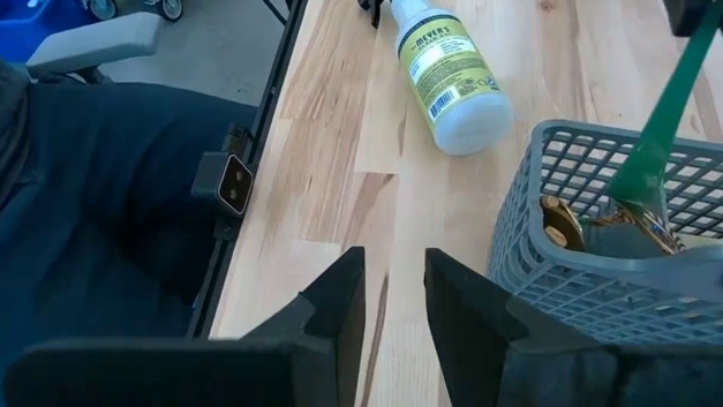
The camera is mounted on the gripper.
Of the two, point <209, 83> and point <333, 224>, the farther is point <209, 83>.
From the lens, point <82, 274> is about 44.1 centimeters away.
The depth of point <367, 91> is 39.2 centimeters.
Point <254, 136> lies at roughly 38.4 centimeters from the camera.
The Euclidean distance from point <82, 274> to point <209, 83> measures 113.8 centimeters.
